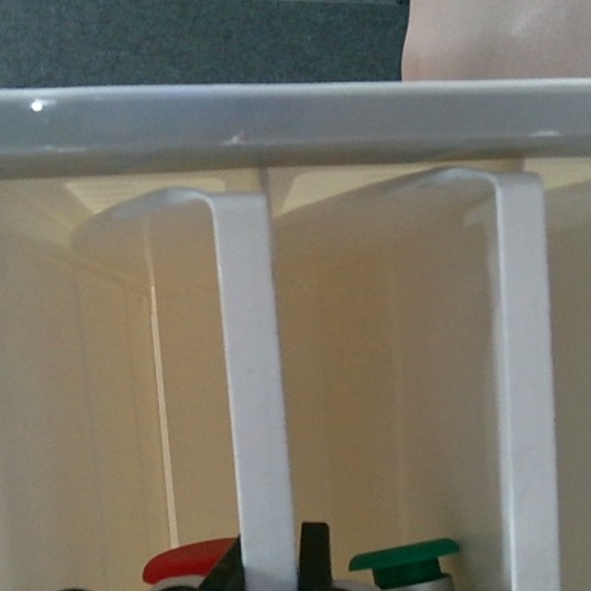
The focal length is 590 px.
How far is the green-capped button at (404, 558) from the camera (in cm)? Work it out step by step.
True span ≈ 1.2 cm
Edges: (402, 545), (409, 584)
Span in the image = √((409 - 402)² + (584 - 545)²) = 40 px
Depth = focal length · true span / span in the image = 590 · 1.2 / 40 = 17.7 cm
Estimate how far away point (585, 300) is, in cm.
21.6
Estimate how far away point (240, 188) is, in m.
0.133
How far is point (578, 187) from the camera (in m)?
0.159
